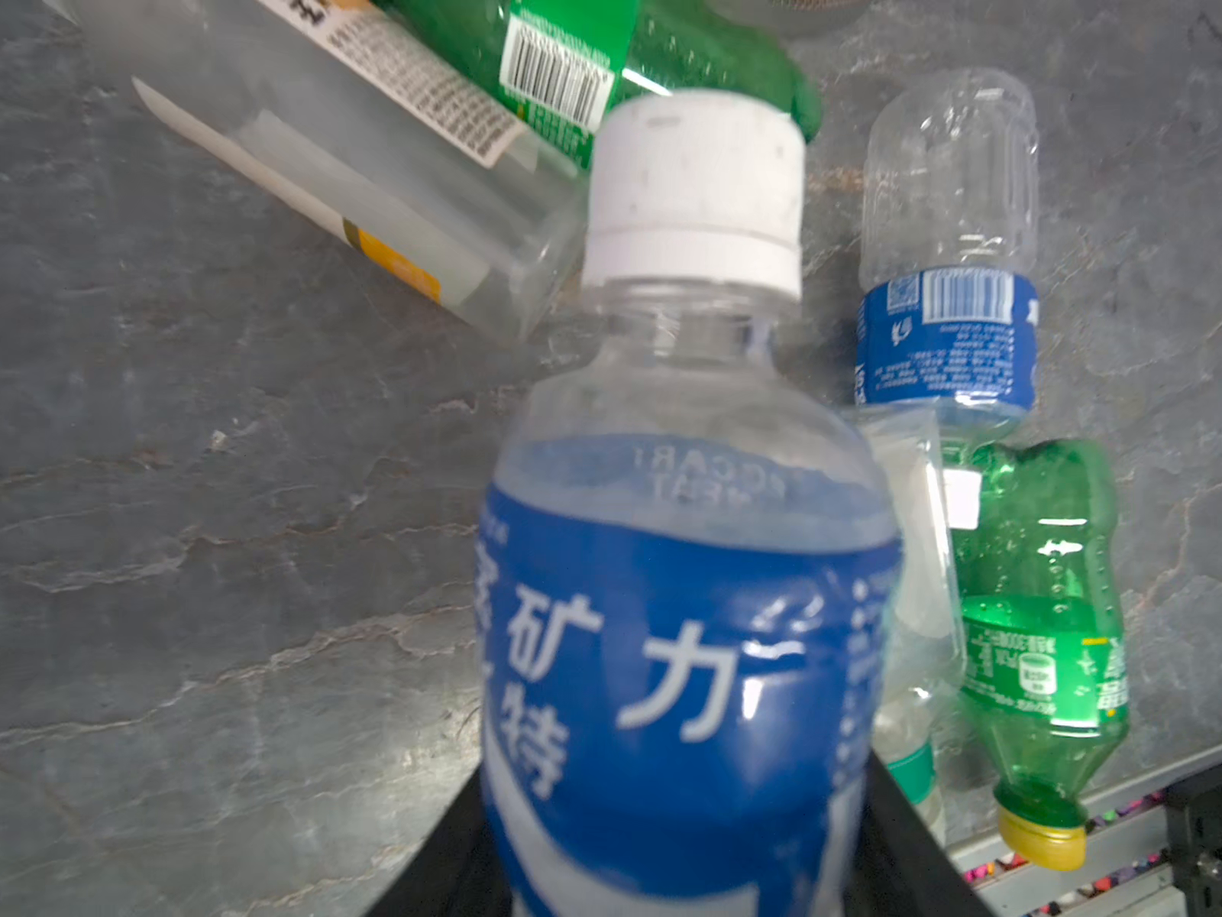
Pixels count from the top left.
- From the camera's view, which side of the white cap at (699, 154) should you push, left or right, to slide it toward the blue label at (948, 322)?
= left
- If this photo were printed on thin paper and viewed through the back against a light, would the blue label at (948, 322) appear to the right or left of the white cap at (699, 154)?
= left
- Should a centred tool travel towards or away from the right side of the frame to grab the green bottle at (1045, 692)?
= towards
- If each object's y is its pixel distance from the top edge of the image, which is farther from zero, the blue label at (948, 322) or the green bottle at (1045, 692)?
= the green bottle
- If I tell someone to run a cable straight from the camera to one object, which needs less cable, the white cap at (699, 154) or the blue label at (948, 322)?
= the white cap
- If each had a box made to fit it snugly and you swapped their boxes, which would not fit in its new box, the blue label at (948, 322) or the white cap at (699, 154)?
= the blue label
